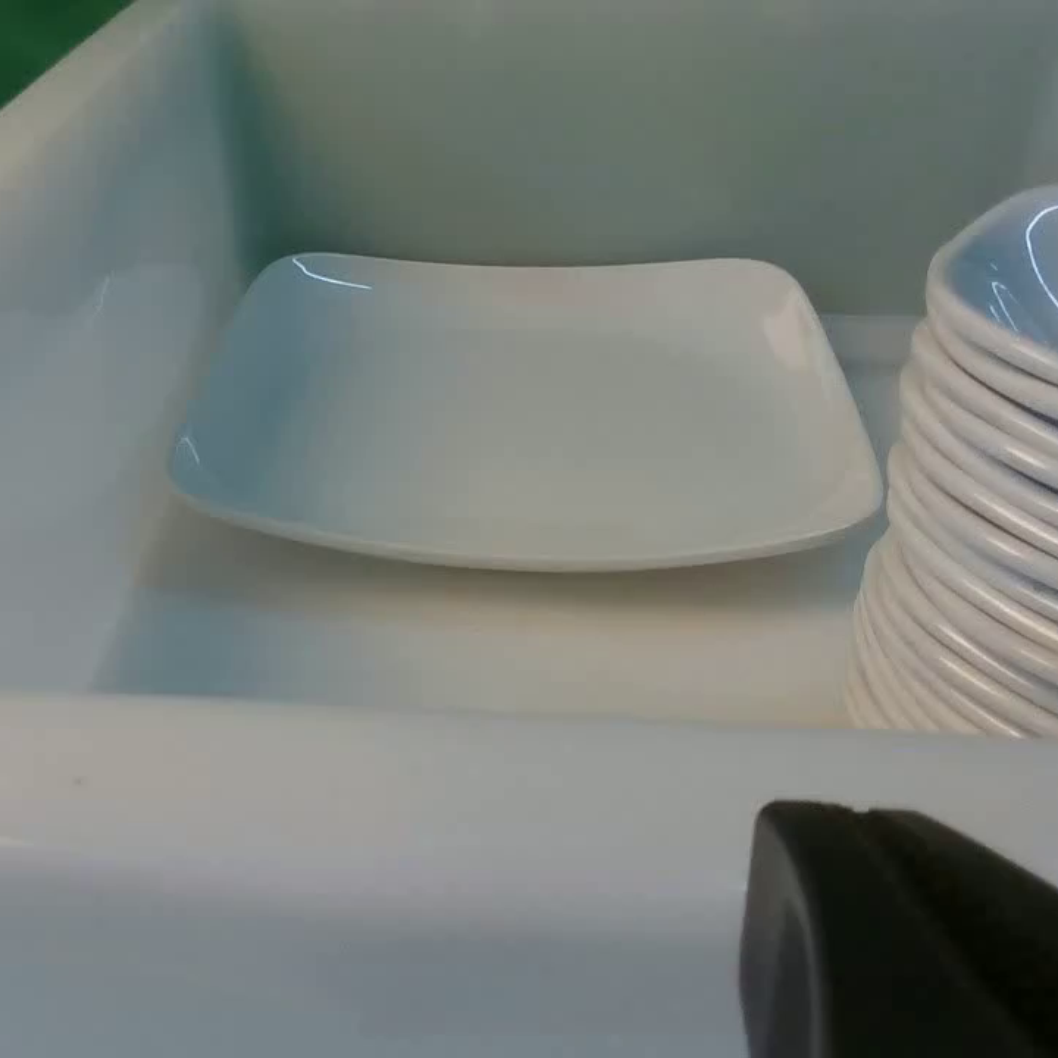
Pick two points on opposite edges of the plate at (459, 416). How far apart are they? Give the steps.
Physical size ≈ 24.2 cm
Opposite edges: (192, 409), (859, 418)
Size in pixels = √((859 - 192)² + (418 - 409)²) = 667 px
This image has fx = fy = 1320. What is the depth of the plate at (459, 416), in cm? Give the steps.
Depth = focal length × physical size / size in pixels = 1320 × 24.2 / 667 = 47.9 cm
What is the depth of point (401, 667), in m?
0.397
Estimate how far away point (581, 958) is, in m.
0.143
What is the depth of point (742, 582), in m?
0.428
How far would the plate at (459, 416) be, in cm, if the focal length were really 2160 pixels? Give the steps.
Depth = focal length × physical size / size in pixels = 2160 × 24.2 / 667 = 78.4 cm
